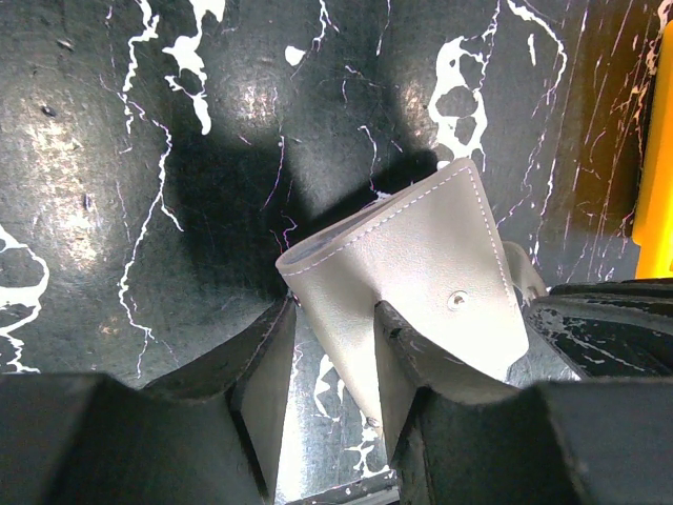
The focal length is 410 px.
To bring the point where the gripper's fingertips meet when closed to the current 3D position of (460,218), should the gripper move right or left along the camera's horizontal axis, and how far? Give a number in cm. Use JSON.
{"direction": "right", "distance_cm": 4.6}

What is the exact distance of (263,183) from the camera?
5.34 inches

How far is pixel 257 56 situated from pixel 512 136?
0.338 feet

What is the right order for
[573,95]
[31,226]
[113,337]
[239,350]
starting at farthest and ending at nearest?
[573,95], [113,337], [31,226], [239,350]

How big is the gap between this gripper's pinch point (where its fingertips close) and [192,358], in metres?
0.055

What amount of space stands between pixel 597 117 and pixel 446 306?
106 millimetres

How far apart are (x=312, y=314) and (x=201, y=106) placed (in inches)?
2.98

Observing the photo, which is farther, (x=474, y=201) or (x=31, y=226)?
(x=474, y=201)

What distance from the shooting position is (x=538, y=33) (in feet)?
0.489

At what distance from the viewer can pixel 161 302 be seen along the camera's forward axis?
13.9 cm

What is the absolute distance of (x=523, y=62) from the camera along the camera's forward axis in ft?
0.497

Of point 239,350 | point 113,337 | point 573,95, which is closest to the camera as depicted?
point 239,350

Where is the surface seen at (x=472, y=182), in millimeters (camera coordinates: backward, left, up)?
(-145, -48, 26)

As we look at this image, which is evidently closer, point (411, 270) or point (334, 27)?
point (334, 27)

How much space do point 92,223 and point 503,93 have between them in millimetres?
149

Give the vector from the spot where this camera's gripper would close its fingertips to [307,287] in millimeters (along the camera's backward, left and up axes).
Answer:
(11, 8, 9)

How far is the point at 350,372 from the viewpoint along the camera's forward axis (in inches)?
6.33

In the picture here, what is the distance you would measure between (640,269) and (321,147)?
154 millimetres

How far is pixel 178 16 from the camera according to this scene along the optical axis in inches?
4.35

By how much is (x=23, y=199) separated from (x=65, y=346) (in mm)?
50

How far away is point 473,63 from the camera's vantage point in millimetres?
145

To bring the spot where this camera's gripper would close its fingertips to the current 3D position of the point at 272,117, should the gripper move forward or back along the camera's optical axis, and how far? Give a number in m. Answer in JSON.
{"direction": "back", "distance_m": 0.021}

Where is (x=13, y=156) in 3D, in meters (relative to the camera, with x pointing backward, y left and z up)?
(-0.109, 0.088, 0.027)

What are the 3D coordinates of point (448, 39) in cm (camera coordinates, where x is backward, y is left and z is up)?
(-13.9, -3.8, 7.4)

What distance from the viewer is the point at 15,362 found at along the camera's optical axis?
0.426ft

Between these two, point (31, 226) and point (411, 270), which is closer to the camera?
point (31, 226)

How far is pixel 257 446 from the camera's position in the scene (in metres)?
0.086
